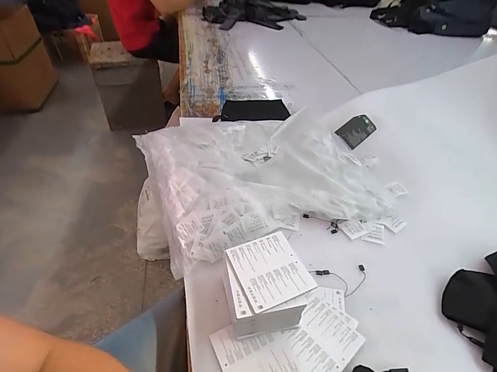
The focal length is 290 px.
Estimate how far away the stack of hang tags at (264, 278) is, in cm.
41.5
